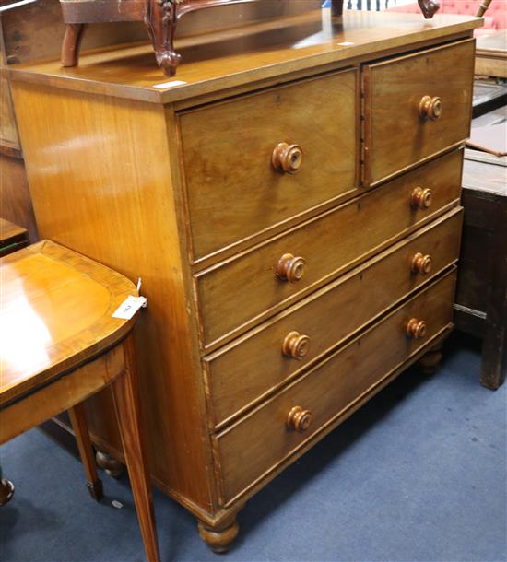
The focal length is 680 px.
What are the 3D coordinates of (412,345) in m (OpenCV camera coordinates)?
(0.44, 0.18, 1.87)

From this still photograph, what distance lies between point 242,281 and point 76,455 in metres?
0.85

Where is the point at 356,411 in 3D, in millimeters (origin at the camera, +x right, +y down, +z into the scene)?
(287, 365, 1896)

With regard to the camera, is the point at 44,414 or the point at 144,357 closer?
the point at 44,414

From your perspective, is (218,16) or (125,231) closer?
(125,231)

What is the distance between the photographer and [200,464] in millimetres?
1361

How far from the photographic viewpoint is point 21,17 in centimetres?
134

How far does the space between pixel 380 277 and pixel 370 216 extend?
7.0 inches

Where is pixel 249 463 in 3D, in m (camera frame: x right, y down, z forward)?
(-0.01, 0.39, 1.44)

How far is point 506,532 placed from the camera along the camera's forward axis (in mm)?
1537

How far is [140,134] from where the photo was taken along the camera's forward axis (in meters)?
1.10

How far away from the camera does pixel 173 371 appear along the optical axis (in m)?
1.30

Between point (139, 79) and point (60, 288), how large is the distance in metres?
0.41

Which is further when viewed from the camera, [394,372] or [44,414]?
[394,372]

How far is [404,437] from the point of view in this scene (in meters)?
1.84

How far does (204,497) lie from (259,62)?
2.84 feet

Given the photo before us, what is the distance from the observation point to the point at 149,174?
112 cm

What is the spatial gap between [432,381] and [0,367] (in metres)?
1.41

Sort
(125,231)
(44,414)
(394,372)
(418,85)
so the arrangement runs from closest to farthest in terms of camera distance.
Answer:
(44,414)
(125,231)
(418,85)
(394,372)

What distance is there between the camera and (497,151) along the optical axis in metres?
2.02

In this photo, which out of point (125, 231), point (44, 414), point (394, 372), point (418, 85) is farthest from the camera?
point (394, 372)

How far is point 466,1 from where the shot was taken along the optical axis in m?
6.17

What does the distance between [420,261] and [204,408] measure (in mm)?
742
